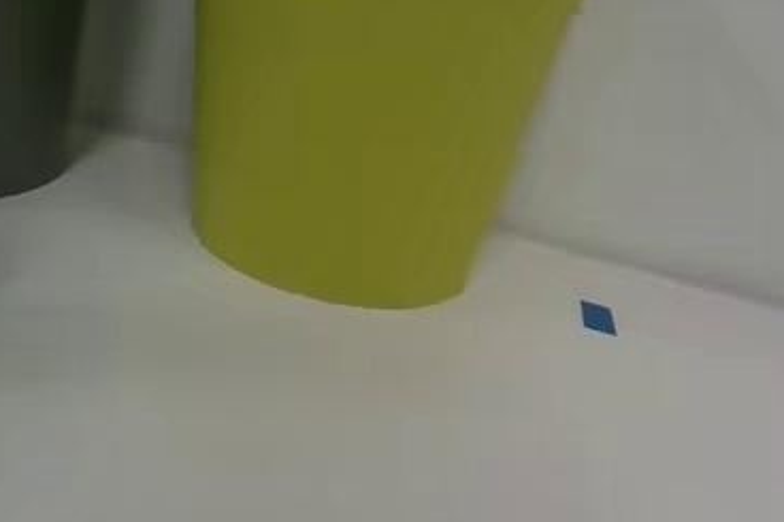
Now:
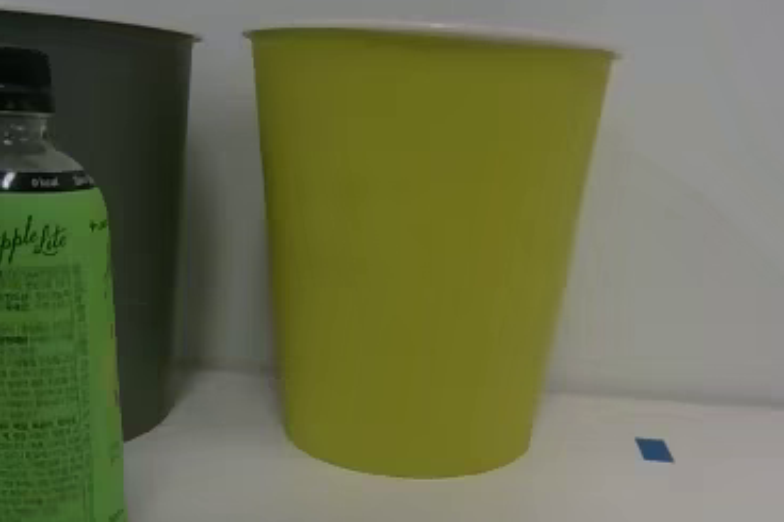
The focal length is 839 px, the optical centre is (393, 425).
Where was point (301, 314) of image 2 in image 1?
[221, 80]
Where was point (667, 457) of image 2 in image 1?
[612, 330]
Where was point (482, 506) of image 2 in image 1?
[392, 346]
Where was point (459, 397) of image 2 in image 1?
[389, 217]
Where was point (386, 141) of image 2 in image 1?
out of view
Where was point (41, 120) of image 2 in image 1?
out of view
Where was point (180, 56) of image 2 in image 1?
out of view
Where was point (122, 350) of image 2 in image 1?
out of view
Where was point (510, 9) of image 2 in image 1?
out of view
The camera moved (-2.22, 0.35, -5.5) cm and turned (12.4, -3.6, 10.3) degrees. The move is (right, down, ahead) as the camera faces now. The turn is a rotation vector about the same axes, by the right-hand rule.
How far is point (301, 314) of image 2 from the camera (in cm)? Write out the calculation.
Match in image 1: (221, 80)
Lens distortion: small
Corrected for the turn = (221, 80) rotated by (-12.4, 3.6, -10.3) degrees = (244, 308)
Parallax in x = 244 - 301 = -57 px
Pixels from centre = 244 - 393 = -149 px
Depth = (focal length * move right - pixels from centre * move ahead) / parallax = (839 * (-2.22) - (-149) * (-5.5)) / (-57) = (-1862.58 - 819.5) / (-57) = -2682.08 / (-57) = 47.1 cm
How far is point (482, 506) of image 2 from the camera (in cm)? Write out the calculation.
Match in image 1: (392, 346)
Lens distortion: small
Corrected for the turn = (392, 346) rotated by (-12.4, 3.6, -10.3) degrees = (447, 524)
Parallax in x = 447 - 482 = -35 px
Pixels from centre = 447 - 393 = 54 px
Depth = (focal length * move right - pixels from centre * move ahead) / parallax = (839 * (-2.22) - 54 * (-5.5)) / (-35) = (-1862.58 - (-297)) / (-35) = -1565.58 / (-35) = 44.7 cm
